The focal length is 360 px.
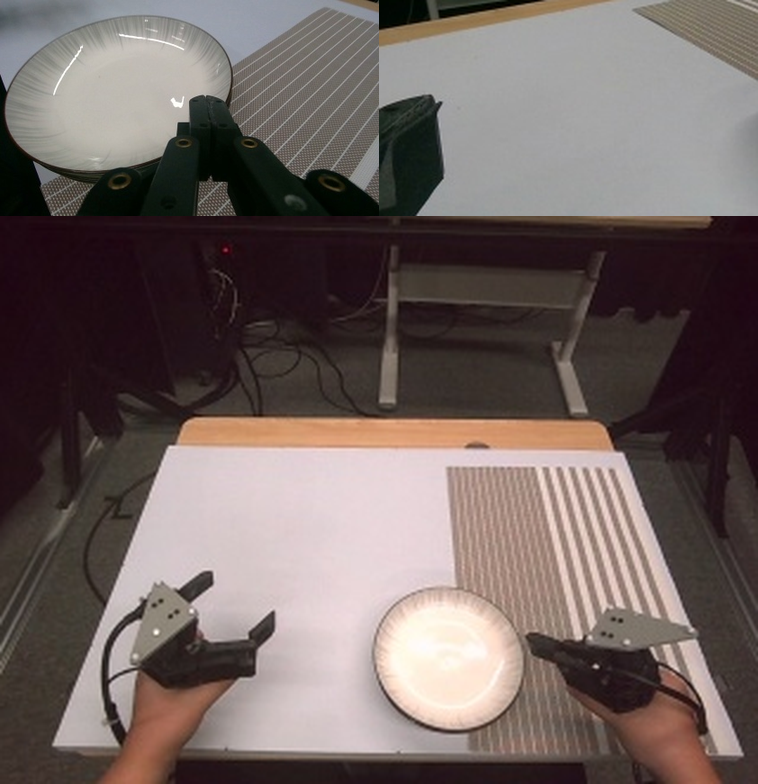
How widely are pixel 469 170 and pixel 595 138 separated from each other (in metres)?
0.10

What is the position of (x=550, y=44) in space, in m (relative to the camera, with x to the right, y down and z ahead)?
(-0.021, -0.073, 0.410)

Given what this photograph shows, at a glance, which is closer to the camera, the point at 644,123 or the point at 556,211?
the point at 556,211

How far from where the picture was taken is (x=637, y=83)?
34.3 cm

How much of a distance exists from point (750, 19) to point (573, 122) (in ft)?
1.06

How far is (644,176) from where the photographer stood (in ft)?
0.81

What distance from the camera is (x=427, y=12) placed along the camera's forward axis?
64.55 inches

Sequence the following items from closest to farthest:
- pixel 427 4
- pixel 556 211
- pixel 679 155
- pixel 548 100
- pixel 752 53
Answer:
pixel 556 211, pixel 679 155, pixel 548 100, pixel 752 53, pixel 427 4

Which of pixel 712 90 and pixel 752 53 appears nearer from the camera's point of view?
pixel 712 90

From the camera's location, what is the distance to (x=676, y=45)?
40.8cm

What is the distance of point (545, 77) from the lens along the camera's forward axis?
1.153ft

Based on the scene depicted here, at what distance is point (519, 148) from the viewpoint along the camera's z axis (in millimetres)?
270

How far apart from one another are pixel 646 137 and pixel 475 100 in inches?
5.92

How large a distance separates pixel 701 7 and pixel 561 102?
30.1 centimetres

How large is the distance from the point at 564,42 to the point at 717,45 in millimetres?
176

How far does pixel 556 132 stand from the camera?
0.28m

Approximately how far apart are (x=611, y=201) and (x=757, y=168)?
11.1 cm

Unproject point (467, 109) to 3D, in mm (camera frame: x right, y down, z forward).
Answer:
(-86, 0, 309)

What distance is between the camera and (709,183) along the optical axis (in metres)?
0.24

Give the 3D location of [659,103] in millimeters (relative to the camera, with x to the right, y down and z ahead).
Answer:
(81, -4, 316)

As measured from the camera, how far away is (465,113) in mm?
303

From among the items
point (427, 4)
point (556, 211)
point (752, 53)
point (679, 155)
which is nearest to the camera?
point (556, 211)

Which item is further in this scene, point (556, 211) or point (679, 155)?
point (679, 155)
